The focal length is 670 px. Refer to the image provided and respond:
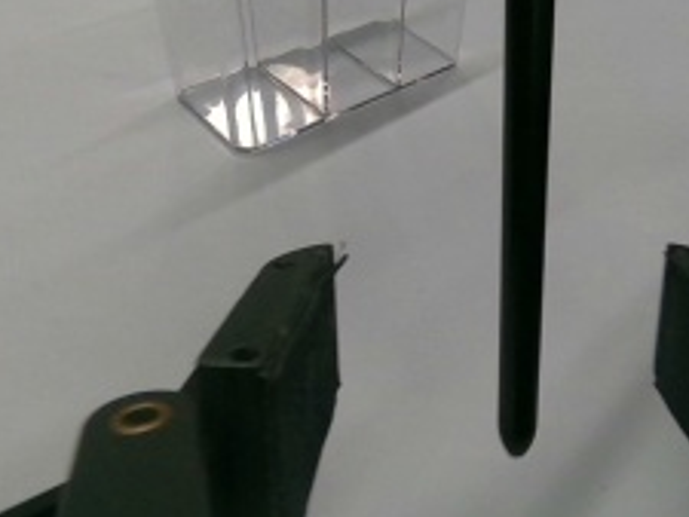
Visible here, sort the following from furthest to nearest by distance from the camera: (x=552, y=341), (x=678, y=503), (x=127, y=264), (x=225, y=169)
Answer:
1. (x=225, y=169)
2. (x=127, y=264)
3. (x=552, y=341)
4. (x=678, y=503)

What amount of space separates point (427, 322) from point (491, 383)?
30mm

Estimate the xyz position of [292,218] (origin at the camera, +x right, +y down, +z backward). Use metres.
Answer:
(-0.019, -0.015, -0.256)

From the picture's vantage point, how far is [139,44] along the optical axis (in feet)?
1.115

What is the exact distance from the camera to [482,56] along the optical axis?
338mm

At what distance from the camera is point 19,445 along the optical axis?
0.195 meters

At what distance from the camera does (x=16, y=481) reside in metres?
0.188

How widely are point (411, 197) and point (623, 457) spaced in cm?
12.6

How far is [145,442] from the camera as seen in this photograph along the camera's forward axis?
0.067m

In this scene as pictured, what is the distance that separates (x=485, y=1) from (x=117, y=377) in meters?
0.294

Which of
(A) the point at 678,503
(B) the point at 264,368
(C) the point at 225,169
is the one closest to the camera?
(B) the point at 264,368

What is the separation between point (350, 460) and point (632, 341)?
0.103 meters

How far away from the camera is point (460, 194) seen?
26.5 centimetres

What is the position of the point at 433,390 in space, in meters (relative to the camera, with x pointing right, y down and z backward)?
(0.028, 0.041, -0.204)

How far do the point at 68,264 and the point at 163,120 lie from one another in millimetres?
85

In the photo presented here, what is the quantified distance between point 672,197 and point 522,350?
19.4 centimetres

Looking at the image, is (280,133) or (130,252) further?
(280,133)

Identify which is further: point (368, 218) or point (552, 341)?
point (368, 218)

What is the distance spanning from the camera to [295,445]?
0.080 meters

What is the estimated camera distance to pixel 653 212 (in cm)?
25.8

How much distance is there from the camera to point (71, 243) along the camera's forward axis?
0.249m

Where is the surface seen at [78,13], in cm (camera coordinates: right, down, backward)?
(-13.5, -12.6, -36.0)
